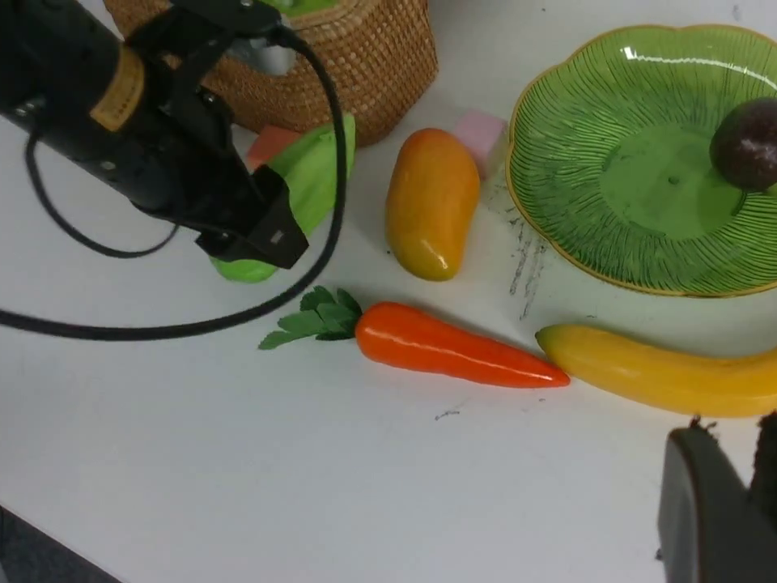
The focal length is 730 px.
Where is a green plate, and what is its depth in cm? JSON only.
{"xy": [621, 193], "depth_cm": 55.5}
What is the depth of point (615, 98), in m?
0.590
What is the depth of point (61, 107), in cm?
31.6
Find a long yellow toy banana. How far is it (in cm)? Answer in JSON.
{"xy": [685, 383], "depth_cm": 44.3}
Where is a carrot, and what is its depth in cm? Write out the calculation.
Pixel: (409, 341)
Opposite edges: (286, 317), (536, 356)
Size in the image = sqrt((536 - 286)^2 + (356 - 317)^2) = 253 px
Real size ≈ 16.8 cm
Depth = focal length * real size / size in the image = 730 * 16.8 / 253 = 48.5 cm
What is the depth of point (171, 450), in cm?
50.3
